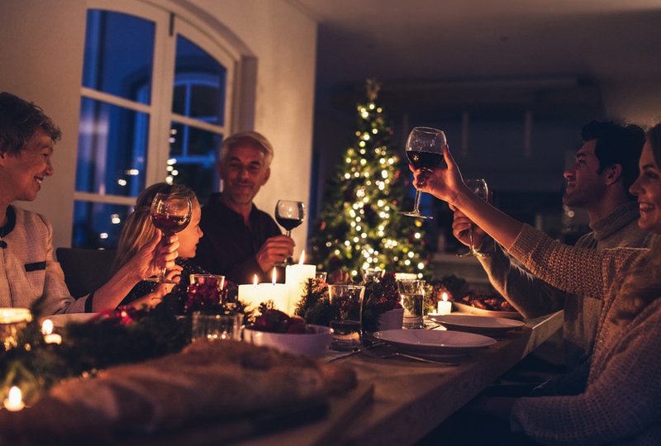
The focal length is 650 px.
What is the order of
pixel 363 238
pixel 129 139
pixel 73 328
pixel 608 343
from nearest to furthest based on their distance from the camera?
1. pixel 73 328
2. pixel 608 343
3. pixel 129 139
4. pixel 363 238

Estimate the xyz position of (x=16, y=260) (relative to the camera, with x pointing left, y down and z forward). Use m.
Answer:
(0.98, 0.12, 2.02)

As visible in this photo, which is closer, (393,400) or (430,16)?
(393,400)

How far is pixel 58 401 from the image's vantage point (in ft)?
2.23

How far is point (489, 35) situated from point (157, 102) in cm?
320

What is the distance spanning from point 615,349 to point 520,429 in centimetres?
26

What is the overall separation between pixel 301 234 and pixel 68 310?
3.75 meters

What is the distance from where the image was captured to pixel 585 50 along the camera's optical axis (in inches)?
245

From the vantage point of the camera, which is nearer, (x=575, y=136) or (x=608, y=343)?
(x=608, y=343)

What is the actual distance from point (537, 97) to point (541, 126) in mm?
2097

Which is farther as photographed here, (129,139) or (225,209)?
(129,139)

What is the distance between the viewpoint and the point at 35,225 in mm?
2137

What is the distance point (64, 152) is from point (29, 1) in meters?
0.73

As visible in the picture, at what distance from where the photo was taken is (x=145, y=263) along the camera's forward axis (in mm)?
1862

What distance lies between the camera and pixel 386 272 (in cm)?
197

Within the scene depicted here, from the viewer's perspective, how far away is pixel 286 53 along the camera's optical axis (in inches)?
217

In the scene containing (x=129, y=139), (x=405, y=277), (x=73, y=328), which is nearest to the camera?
(x=73, y=328)

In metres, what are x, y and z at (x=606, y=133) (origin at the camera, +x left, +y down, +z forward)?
(-0.96, -0.31, 2.25)

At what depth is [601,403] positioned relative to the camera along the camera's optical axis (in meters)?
1.26

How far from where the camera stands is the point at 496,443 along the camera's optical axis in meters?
1.60

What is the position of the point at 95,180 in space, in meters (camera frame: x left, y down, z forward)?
(1.38, -0.25, 3.83)

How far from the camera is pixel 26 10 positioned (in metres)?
3.08

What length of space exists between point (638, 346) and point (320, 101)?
7976mm
